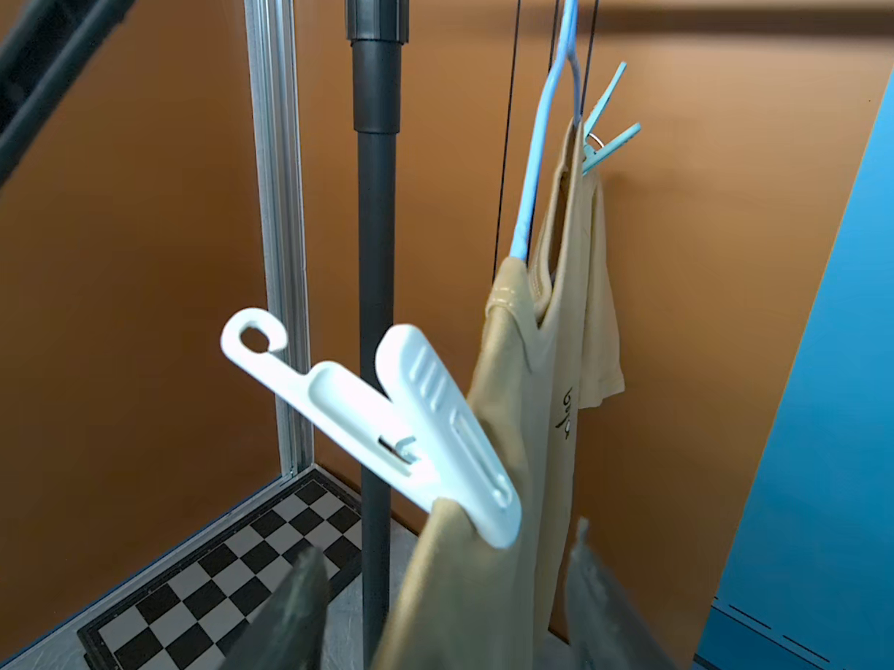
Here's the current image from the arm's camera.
what in-plane offset gets the end effector aligned with the mustard t-shirt seen at <444, 622> in the wrist cam view
[inches] Format: JSON Positive means right and down.
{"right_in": -0.1, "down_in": 0.2}

